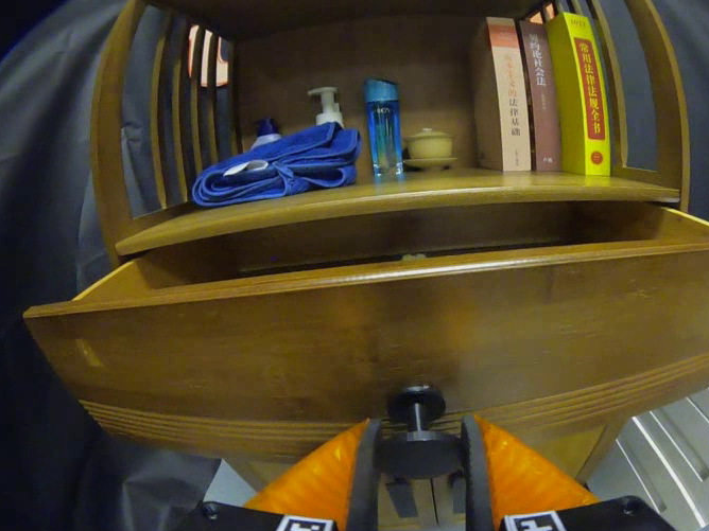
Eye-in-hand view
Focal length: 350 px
Give the depth of the wooden drawer at (407, 334) relative to the camera. Round it.
13cm

Distance of the countertop at (407, 194) from the lens? Round it.
25cm

How much distance separates the camera from point (467, 155)? Round it.
57cm

Which one is more in the foreground, the small lidded cup at (428, 147) or the folded blue towel at (280, 170)?
the folded blue towel

Camera distance of the blue bottle at (384, 126)? Round it.
51cm

Please tell me the depth of point (533, 60) as seen from the camera. Round it.
35cm

